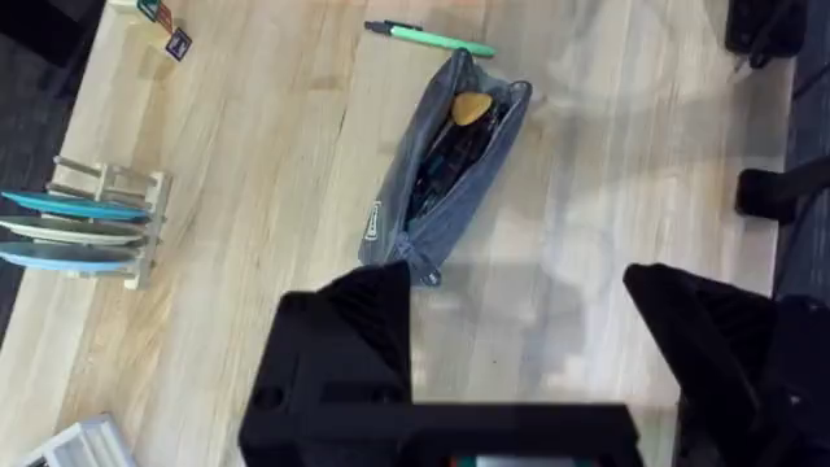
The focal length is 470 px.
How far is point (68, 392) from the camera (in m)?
0.496
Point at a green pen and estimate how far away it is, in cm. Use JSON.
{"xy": [391, 27], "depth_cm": 51.7}
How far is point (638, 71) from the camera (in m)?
0.493
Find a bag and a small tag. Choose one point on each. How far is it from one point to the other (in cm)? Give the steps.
Bag: at (416, 240), depth ≈ 39.9 cm
Small tag: at (370, 235), depth ≈ 45.1 cm
Offset in the image plane ≈ 4.4 cm
Depth offset = 45.1 - 39.9 = 5.2 cm
Distance = √(offset in the image plane² + depth offset²) = √(4.4² + 5.2²) = 6.8 cm
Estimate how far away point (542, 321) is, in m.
0.465
